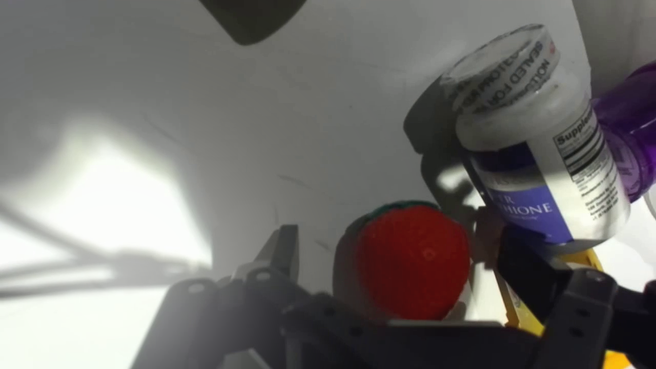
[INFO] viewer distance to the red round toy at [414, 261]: 14 cm
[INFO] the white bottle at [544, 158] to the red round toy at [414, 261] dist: 6 cm
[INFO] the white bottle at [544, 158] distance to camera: 13 cm
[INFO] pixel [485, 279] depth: 20 cm
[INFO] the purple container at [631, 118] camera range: 15 cm
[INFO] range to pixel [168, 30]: 14 cm
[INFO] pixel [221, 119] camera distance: 15 cm
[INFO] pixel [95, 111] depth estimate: 14 cm
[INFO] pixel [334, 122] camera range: 16 cm
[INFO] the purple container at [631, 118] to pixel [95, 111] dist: 21 cm
